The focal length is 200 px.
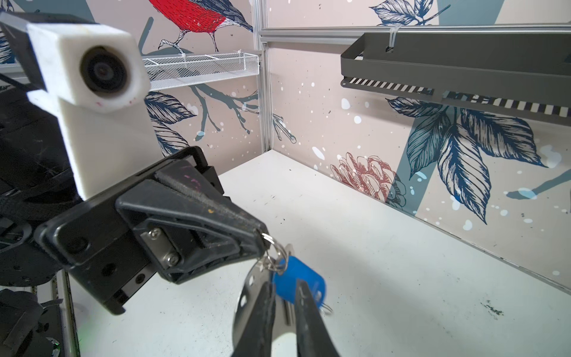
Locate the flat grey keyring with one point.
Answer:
(244, 290)

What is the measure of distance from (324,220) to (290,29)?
56.3 cm

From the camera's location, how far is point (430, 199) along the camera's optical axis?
56.6 cm

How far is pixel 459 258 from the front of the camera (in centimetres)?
47.2

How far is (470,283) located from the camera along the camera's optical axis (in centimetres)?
42.5

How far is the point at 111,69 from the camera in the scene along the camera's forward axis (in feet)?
0.320

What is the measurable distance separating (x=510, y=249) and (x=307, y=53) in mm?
734

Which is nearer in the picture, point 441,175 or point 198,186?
point 198,186

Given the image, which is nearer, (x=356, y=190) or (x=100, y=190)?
(x=100, y=190)

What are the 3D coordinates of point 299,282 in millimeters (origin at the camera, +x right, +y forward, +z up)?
(7, 90, -45)

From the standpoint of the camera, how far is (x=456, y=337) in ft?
1.154

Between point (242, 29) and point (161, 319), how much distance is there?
79.3 centimetres

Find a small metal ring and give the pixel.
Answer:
(268, 239)

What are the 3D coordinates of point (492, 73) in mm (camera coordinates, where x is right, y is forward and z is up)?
(297, 286, 136)

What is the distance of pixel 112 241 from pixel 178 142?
638mm

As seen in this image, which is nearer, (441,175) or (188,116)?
(441,175)

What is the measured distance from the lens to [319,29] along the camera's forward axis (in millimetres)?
562

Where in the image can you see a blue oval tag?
[293, 278]

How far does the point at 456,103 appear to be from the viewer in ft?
1.119

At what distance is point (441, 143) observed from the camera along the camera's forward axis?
0.505 metres
